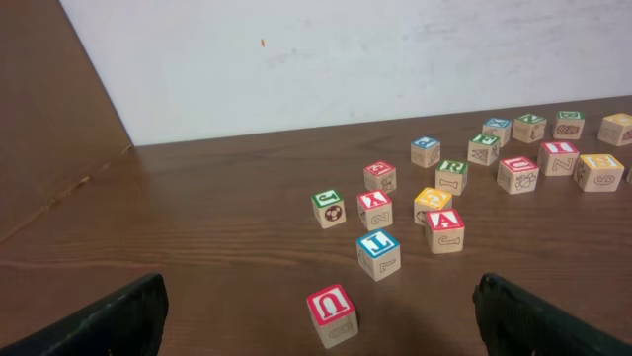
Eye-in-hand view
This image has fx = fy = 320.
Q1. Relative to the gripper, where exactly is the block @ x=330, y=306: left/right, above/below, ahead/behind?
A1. right by 1.0 centimeters, down by 12.5 centimeters, forward by 10.8 centimeters

